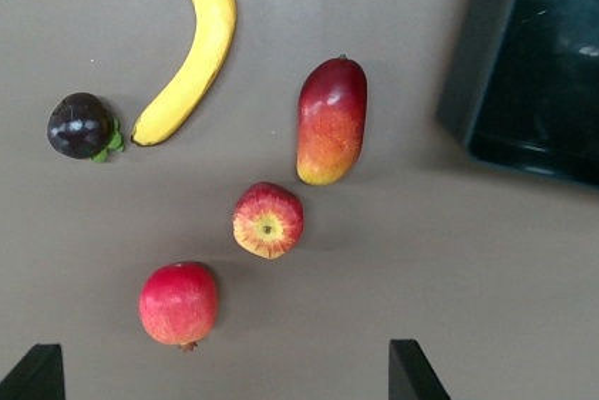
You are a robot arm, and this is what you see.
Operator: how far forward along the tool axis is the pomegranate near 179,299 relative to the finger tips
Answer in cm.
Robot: Roughly 34.9 centimeters
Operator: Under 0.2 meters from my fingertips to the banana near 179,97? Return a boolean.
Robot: False
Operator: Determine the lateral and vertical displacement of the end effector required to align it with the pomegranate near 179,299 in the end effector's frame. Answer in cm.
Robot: Left by 7.1 centimeters and down by 11.5 centimeters
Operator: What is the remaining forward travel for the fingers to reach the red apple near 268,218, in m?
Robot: Roughly 0.342 meters
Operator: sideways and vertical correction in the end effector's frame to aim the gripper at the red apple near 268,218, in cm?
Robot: Right by 1.3 centimeters and down by 3.5 centimeters
